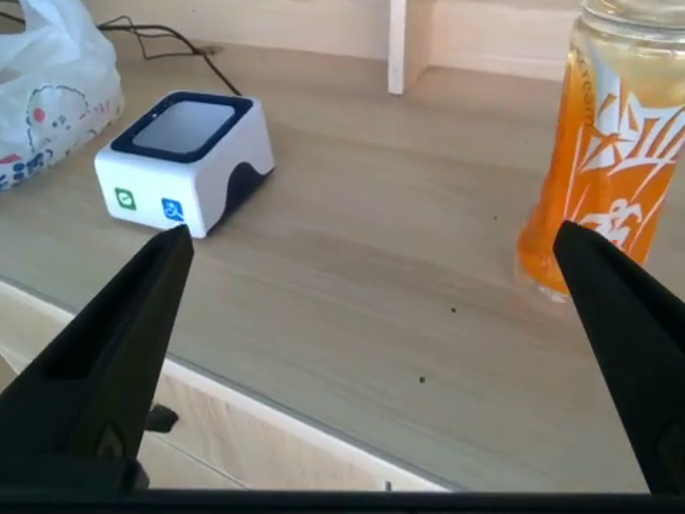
How much is the width of the white barcode scanner? -> 5.4 inches
Say the depth of the orange drink bottle. -> 8.0 inches
Estimate the distance between the camera and the white barcode scanner. -> 12.5 inches
